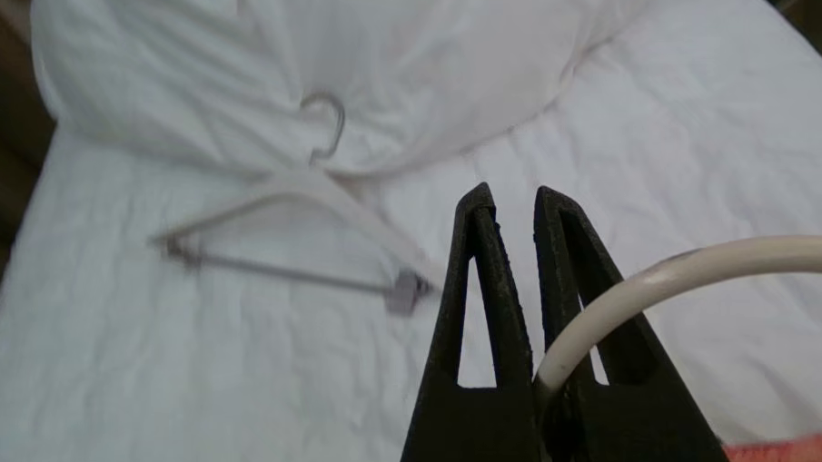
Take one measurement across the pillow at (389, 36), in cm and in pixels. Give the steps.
Actual size ≈ 87.2 cm
Endpoints: (33, 36), (609, 36)
Size in pixels = 609 - 33 = 576 px
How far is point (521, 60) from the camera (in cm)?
73.3
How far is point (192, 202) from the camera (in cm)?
84.8
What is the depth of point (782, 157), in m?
0.645
